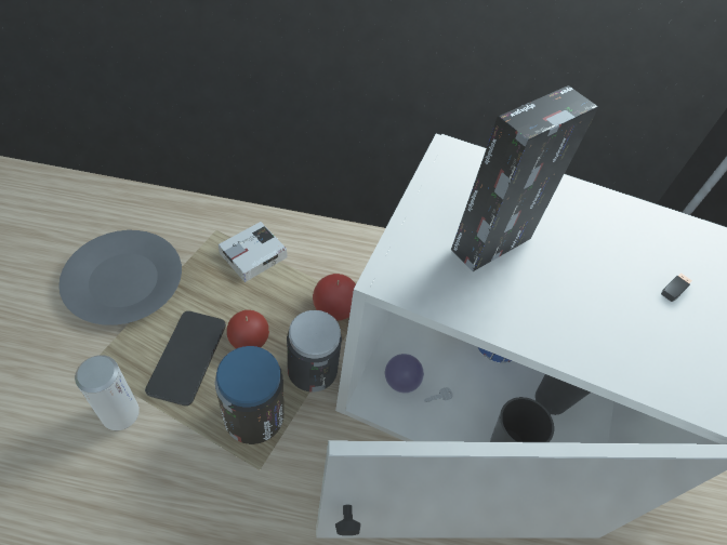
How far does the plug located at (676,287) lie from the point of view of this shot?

around 63.9 cm

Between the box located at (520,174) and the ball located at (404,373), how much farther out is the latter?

around 30.2 cm

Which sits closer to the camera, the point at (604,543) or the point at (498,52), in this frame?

the point at (604,543)

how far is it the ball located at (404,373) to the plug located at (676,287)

around 36.3 cm

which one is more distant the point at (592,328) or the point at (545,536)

the point at (545,536)

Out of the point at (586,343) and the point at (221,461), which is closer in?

the point at (586,343)

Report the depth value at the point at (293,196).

around 150.7 cm

